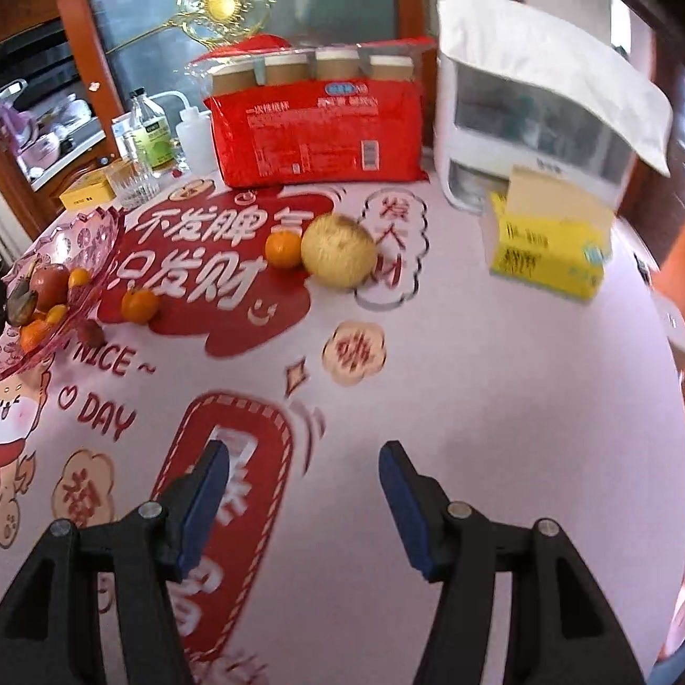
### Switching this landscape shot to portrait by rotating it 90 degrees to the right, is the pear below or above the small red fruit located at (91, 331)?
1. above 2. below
2

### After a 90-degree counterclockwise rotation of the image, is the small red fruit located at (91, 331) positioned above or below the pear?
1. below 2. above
1

